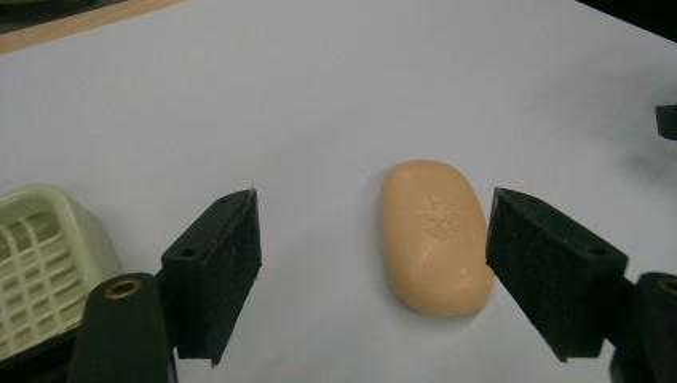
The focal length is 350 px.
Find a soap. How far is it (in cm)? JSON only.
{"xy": [433, 235], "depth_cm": 17.4}
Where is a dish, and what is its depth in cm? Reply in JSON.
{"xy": [43, 264], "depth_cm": 16.6}
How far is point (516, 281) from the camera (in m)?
0.09
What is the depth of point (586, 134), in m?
0.25
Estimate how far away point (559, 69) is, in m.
0.30
